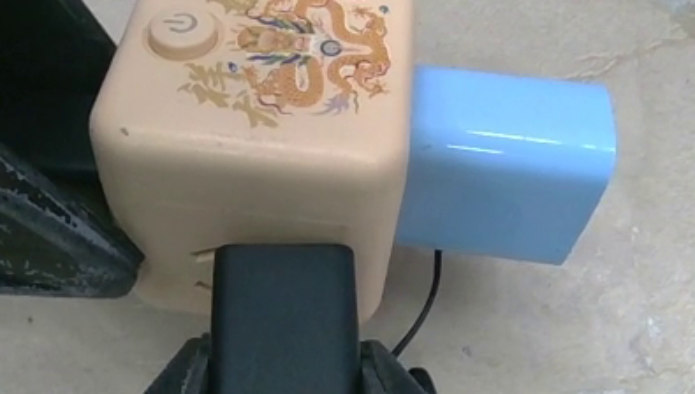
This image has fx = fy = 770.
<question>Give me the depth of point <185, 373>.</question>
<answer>I'd say 11.9 centimetres.</answer>
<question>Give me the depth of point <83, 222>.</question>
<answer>I'd say 13.4 centimetres.</answer>
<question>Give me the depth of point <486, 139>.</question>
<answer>I'd say 15.6 centimetres.</answer>
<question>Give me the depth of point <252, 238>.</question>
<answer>I'd say 14.0 centimetres.</answer>
